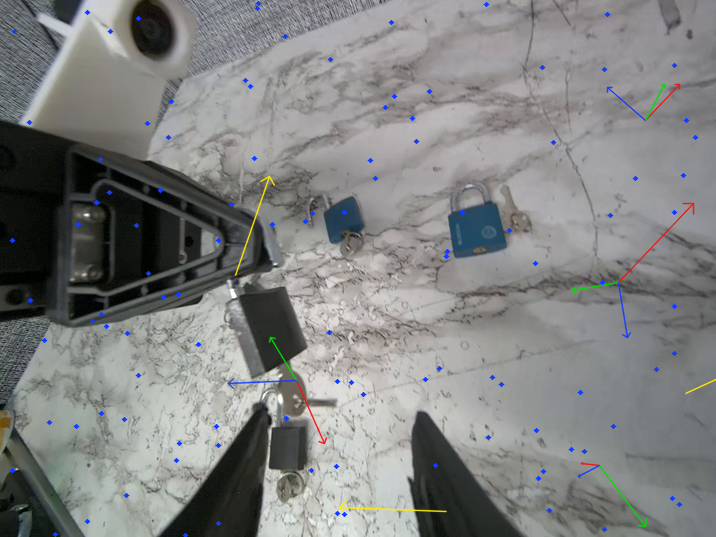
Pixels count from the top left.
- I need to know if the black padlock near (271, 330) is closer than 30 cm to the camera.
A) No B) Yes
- B
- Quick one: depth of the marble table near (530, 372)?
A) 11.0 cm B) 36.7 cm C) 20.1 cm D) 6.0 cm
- C
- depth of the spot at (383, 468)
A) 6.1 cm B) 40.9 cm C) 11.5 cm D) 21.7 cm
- D
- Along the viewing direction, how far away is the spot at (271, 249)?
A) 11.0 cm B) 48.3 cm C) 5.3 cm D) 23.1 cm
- A
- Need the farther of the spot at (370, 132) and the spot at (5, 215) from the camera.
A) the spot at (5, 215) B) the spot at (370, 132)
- B
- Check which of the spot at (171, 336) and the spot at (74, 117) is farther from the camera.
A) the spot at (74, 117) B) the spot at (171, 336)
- B
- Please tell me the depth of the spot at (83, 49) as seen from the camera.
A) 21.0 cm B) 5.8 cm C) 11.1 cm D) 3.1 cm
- C
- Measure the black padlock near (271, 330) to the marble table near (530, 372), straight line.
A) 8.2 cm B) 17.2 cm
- B
